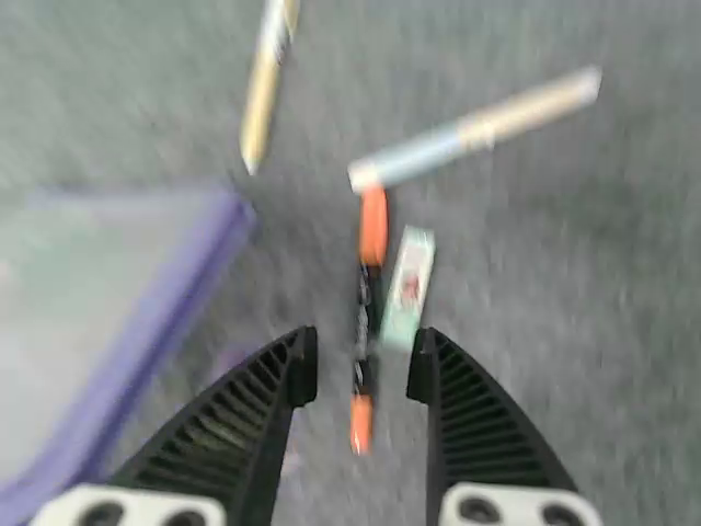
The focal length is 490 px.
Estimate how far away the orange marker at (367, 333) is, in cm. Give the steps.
Real span ~ 13.9 cm
Edge pixels: (362, 454), (375, 188)
Apparent span = sqrt((375 - 362)**2 + (454 - 188)**2) = 266 px
Distance from the camera = focal length * real span / apparent span = 490 * 13.9 / 266 = 25.6 cm
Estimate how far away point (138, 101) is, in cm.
29.3
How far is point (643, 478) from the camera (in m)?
0.247
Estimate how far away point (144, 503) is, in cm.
7.0
